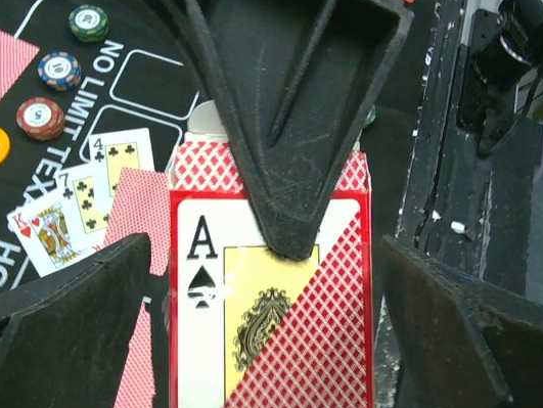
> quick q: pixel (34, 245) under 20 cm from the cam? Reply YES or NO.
NO.
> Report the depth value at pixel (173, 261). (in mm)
118 mm.
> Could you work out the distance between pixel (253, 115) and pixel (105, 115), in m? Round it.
0.37 m.
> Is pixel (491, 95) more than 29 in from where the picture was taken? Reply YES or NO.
NO.
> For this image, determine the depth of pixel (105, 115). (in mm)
434 mm.
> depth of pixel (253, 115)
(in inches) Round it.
5 in.
